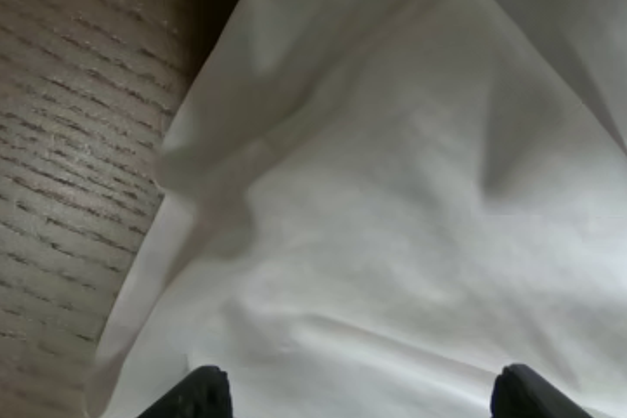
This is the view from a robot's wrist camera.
* **required lateral move for the white fabric at (x=535, y=153):** right
* **Cam view up-or-down from the tool axis for the white fabric at (x=535, y=153):** up
* **fingertips to the white fabric at (x=535, y=153) along approach axis (centimetres):** 5.6
